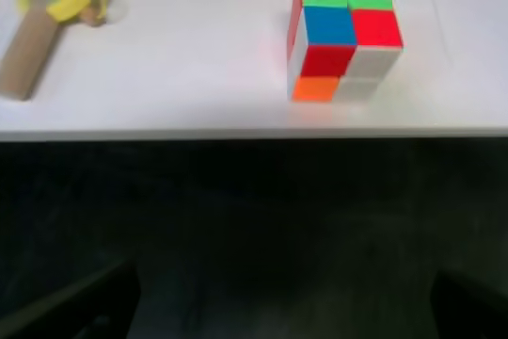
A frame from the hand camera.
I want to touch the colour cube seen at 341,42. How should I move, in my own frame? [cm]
2.5cm to the right, 5.9cm up, 8.8cm forward
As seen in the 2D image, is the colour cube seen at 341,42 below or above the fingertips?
above
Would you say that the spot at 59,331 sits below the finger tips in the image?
yes
